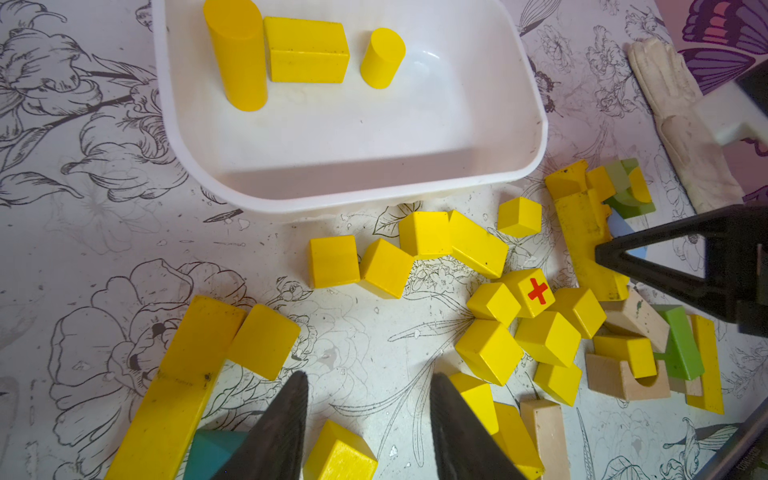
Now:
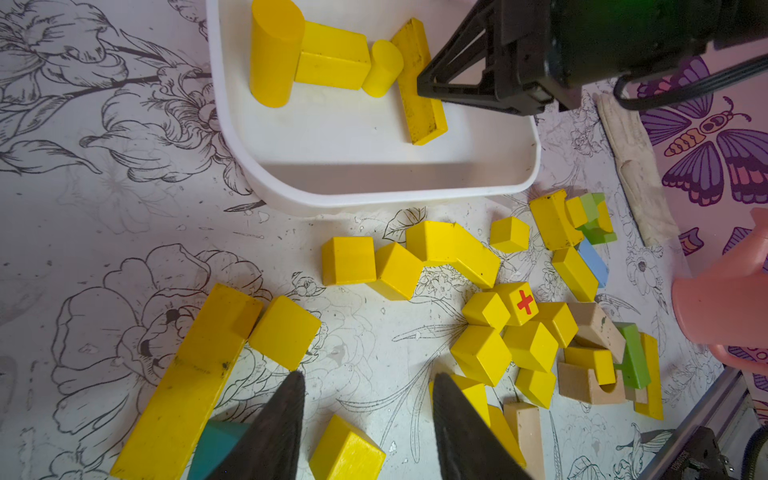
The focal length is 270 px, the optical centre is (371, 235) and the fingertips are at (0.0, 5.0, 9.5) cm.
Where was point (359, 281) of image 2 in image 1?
[346, 282]
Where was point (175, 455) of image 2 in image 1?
[163, 465]
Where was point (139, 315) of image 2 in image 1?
[126, 331]
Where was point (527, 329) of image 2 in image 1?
[541, 320]
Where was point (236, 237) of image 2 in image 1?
[217, 246]
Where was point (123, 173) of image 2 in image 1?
[103, 194]
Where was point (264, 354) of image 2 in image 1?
[242, 364]
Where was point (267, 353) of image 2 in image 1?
[244, 363]
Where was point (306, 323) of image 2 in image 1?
[284, 330]
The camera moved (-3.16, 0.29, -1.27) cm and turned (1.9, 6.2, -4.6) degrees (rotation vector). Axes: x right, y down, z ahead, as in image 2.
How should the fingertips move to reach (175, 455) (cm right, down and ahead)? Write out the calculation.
In image 1: (163, 465)
Lens distortion: small
Without the rotation = (163, 465) rotated by (-1.9, -6.2, 4.6) degrees = (83, 485)
Shift in x = 83 − 175 = -92 px
Pixels from centre = 83 − 371 = -288 px
Depth = (focal length × move right − pixels from centre × move ahead) ÷ shift = (270 × (-3.16) − (-288) × (-1.27)) ÷ (-92) = (-853.2 − 365.76) ÷ (-92) = -1218.96 ÷ (-92) = 13.2 cm
Right of the camera ≈ -9.5 cm
Down from the camera ≈ 10.1 cm
Offset = (right, down, depth) − fingertips = (-9.5, 10.1, 13.2) − (0.0, 5.0, 9.5) = (-9.5, 5.1, 3.7) cm
If I closed now, would that point be between the fingertips? no
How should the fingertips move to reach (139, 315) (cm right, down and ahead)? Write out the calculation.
In image 1: (126, 331)
Lens distortion: small
Without the rotation = (126, 331) rotated by (-1.9, -6.2, 4.6) degrees = (54, 329)
Shift in x = 54 − 139 = -85 px
Pixels from centre = 54 − 371 = -317 px
Depth = (focal length × move right − pixels from centre × move ahead) ÷ shift = (270 × (-3.16) − (-317) × (-1.27)) ÷ (-85) = (-853.2 − 402.59) ÷ (-85) = -1255.79 ÷ (-85) = 14.8 cm
Right of the camera ≈ -12.7 cm
Down from the camera ≈ 4.1 cm
Offset = (right, down, depth) − fingertips = (-12.7, 4.1, 14.8) − (0.0, 5.0, 9.5) = (-12.7, -0.9, 5.3) cm
If I closed now, would that point be between the fingertips? no
